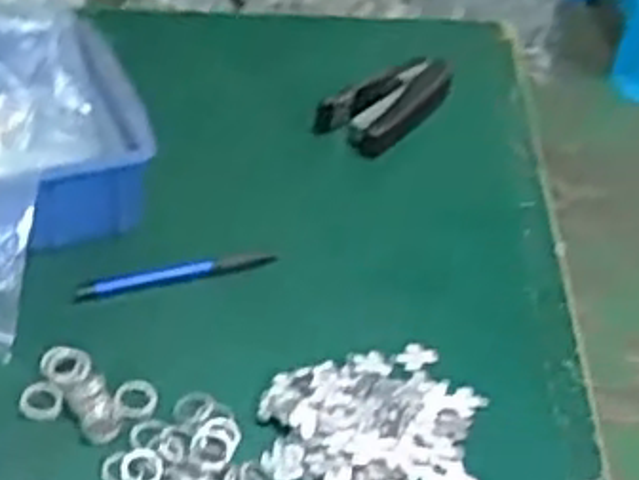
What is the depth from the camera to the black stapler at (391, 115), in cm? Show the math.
Opposite edges: (314, 133), (449, 66)
Actual size across the line of sight ~ 11.7 cm
Size in pixels = sqrt((449 - 314)**2 + (133 - 66)**2) = 151 px
Focal length ~ 1150 px
Distance = focal length * actual size / size in pixels = 1150 * 11.7 / 151 = 89.1 cm
